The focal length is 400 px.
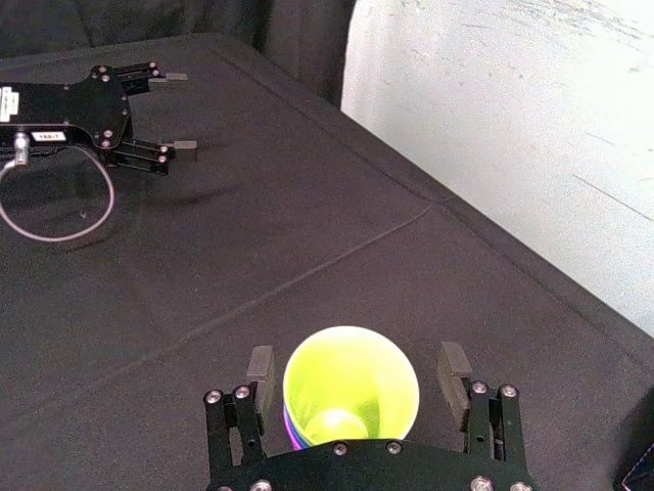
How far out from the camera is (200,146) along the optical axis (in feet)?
1.607

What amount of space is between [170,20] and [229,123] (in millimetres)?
321

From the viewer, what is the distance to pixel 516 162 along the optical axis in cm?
67.8

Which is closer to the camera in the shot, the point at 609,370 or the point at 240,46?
the point at 609,370

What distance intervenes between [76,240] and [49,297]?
65 millimetres

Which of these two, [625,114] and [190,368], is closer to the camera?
[190,368]

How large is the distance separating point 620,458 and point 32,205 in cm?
54.4

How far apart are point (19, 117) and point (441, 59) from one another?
2.159 feet

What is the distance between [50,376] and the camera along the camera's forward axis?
280 millimetres

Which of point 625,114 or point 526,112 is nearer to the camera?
point 625,114

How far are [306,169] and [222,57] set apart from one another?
339 mm

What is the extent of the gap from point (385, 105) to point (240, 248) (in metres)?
0.632

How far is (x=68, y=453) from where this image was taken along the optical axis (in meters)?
0.249

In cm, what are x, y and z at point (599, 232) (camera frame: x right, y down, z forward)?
(40.7, -2.9, 60.5)

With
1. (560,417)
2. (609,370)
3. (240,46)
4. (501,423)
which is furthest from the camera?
(240,46)

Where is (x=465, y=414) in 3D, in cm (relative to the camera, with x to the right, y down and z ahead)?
(5.1, 6.1, 15.1)

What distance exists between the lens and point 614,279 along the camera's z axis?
612 millimetres

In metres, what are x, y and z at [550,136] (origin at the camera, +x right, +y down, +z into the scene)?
(0.338, -0.178, 0.615)

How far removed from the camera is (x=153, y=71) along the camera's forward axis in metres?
0.357

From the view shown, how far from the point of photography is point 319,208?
43.1 cm

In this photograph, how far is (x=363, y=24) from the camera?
2.789 ft

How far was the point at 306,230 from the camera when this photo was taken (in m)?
0.405

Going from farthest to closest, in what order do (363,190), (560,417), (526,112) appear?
(526,112), (363,190), (560,417)
